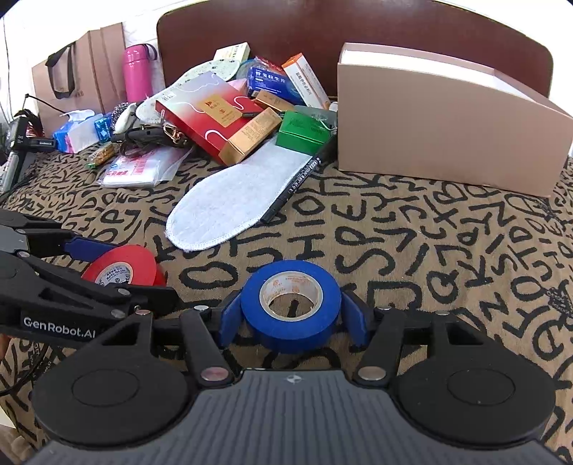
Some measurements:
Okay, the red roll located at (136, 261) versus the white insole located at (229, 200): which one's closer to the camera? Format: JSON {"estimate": "red roll"}
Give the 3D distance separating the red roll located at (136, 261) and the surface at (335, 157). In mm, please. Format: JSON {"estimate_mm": 239}
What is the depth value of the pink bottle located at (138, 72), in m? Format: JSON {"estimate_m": 0.436}
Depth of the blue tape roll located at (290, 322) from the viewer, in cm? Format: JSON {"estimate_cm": 12.1}
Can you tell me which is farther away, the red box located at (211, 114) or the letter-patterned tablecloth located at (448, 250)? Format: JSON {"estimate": "red box"}
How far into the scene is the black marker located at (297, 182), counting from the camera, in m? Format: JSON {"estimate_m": 0.250}
